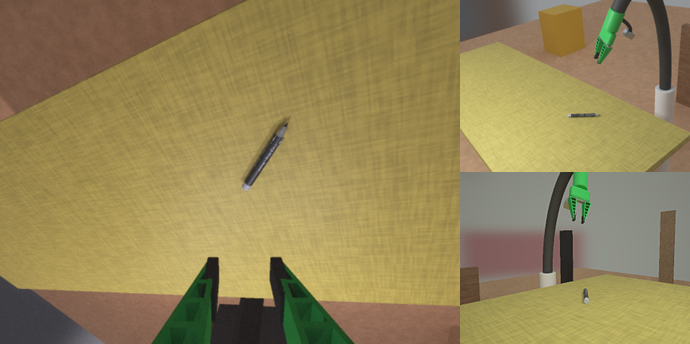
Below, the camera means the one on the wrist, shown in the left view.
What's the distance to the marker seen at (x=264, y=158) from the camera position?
About 367 millimeters.
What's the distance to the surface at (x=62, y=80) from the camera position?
About 1314 millimeters.
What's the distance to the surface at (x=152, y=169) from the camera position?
About 459 millimeters.
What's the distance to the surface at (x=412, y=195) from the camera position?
About 361 millimeters.
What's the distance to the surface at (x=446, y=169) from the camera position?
About 326 millimeters.
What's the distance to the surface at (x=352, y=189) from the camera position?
About 380 millimeters.
